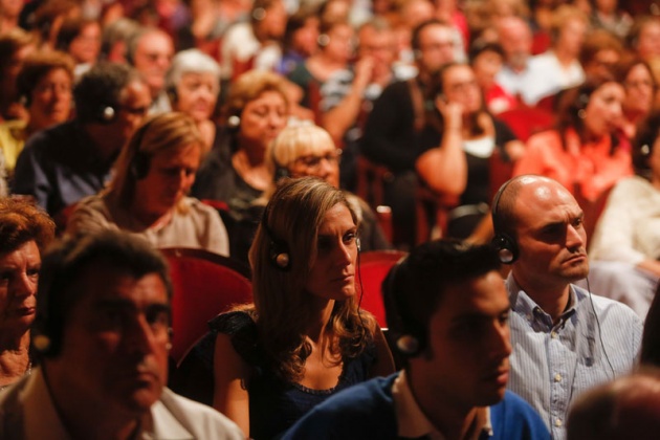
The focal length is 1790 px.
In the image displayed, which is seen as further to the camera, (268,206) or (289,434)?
(268,206)

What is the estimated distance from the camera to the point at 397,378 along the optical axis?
318 cm

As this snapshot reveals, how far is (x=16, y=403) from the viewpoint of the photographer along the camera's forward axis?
2826 millimetres

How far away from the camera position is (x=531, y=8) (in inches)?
595

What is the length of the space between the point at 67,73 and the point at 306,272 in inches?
149

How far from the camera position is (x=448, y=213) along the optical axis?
8406mm

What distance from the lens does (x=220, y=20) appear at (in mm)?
13660

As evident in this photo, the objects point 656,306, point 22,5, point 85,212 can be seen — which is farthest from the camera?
point 22,5

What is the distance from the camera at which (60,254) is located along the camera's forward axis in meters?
2.78

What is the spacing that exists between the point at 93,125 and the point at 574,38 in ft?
19.1

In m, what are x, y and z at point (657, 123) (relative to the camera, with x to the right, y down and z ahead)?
(1.21, -0.36, 6.63)

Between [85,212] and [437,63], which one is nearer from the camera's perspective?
[85,212]

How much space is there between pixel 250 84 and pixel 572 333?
3.66 m

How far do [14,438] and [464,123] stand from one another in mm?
6237

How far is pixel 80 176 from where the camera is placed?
6.95 metres

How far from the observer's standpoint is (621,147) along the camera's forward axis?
8321 mm

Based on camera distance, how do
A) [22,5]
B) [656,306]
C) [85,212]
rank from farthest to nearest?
[22,5], [85,212], [656,306]

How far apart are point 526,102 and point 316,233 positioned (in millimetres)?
8140

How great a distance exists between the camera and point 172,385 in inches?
160

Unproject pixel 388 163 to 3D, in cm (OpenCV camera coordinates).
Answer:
(29, -27, 877)

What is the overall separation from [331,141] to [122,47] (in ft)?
15.9

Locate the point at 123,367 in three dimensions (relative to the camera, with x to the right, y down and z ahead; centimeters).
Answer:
(-31, 22, 267)

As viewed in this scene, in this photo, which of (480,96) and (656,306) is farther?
(480,96)
